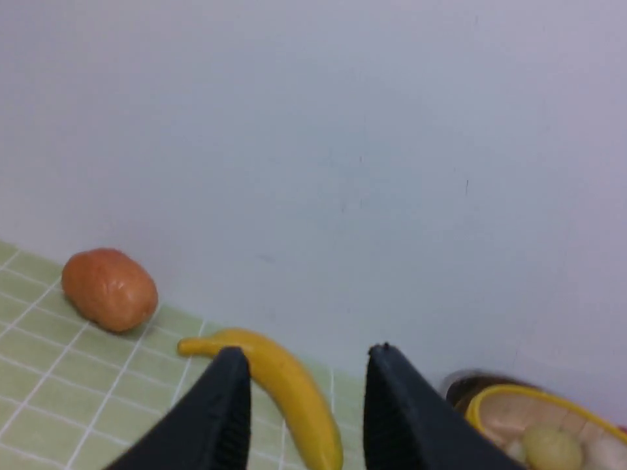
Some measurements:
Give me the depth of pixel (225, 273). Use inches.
23.0 inches
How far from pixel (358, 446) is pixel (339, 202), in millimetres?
220 millimetres
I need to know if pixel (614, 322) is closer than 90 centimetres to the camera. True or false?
True
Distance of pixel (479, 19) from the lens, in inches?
19.1 inches
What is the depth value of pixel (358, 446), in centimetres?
51.4 centimetres
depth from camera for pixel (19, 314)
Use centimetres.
48.3 centimetres
